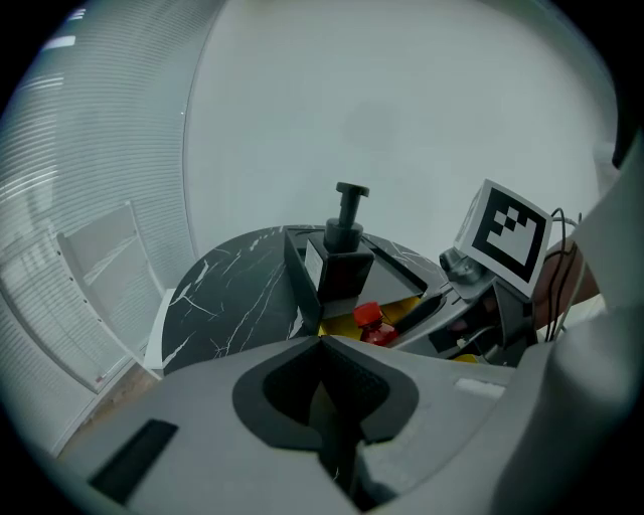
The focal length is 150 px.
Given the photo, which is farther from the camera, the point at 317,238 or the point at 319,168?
the point at 319,168

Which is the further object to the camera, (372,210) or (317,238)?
(372,210)

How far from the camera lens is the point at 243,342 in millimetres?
178

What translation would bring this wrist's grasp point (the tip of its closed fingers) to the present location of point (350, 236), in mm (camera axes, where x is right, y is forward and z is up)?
(24, 59, 77)

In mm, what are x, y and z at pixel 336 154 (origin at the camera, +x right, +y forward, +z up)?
(64, 623, 479)

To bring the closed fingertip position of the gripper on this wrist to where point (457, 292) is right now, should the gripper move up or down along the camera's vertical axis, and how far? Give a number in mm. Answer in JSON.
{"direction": "up", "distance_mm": 22}

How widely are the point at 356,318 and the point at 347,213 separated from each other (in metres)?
0.12

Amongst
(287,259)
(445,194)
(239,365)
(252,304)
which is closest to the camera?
(239,365)

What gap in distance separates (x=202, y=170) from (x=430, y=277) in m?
1.20

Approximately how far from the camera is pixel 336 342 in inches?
3.58

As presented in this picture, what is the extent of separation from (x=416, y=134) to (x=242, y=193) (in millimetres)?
925

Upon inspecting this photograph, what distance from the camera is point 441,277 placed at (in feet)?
1.44

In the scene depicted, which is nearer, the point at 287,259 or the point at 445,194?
the point at 287,259

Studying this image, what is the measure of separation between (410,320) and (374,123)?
78.4cm

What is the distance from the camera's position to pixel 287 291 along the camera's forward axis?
0.29 metres

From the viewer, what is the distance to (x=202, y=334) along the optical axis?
0.17 m

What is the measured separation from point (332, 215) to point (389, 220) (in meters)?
0.28

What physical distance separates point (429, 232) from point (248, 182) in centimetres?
98.0

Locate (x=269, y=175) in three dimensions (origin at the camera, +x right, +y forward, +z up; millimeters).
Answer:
(-277, 707, 426)

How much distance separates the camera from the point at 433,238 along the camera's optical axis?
0.67m

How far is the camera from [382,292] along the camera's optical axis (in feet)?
0.74

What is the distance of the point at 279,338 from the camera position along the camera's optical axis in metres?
0.20

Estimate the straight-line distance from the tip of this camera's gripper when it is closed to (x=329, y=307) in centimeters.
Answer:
7.4

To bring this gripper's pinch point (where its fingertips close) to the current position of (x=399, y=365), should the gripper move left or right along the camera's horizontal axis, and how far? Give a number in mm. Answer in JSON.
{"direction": "right", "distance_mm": 29}

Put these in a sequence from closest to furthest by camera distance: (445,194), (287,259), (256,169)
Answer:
(287,259), (445,194), (256,169)

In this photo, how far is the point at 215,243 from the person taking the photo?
0.89 metres

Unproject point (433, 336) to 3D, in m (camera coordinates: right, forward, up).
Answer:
(0.082, 0.091, -0.059)
